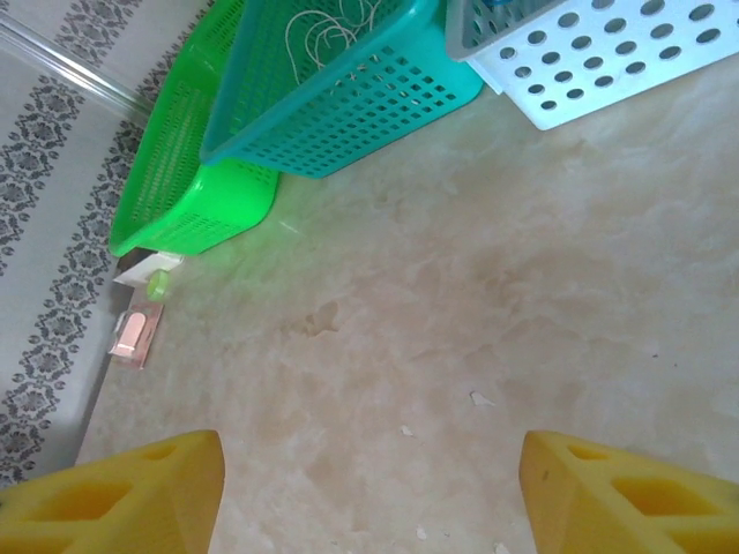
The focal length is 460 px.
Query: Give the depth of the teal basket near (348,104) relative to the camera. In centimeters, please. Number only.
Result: 32.2
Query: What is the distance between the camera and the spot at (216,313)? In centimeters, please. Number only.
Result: 50.9
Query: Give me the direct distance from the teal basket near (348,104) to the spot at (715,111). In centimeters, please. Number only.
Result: 21.5
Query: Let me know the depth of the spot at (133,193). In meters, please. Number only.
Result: 0.603
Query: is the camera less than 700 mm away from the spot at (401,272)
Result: yep
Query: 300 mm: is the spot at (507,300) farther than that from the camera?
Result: nope
